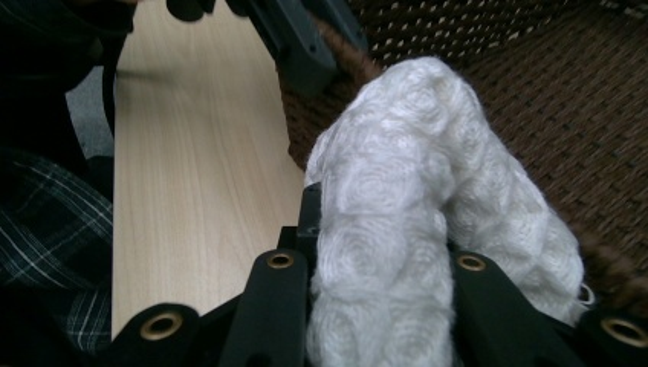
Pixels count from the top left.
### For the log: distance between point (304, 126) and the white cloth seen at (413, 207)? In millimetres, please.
139

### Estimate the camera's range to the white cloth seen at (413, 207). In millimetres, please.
66

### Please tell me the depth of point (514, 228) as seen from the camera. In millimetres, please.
79

